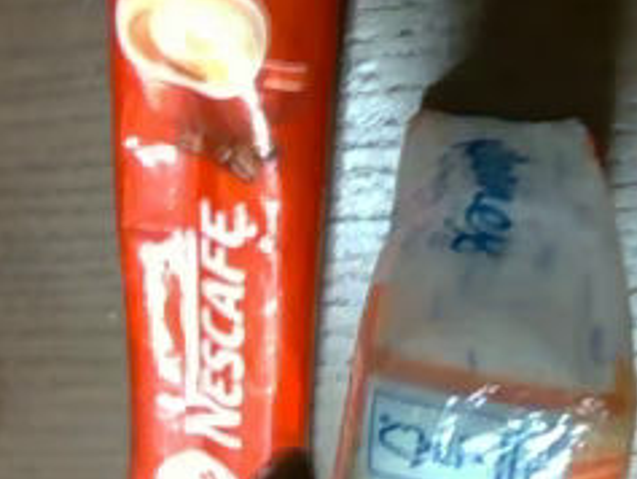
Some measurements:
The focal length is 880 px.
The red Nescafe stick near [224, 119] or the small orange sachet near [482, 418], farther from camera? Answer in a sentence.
In terms of distance to the camera, between the red Nescafe stick near [224, 119] and the small orange sachet near [482, 418] the larger belongs to the red Nescafe stick.
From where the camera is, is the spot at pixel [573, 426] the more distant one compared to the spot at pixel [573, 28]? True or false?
false
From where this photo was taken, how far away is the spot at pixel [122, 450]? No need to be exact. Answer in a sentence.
The camera is separated from the spot at pixel [122, 450] by 0.17 m.
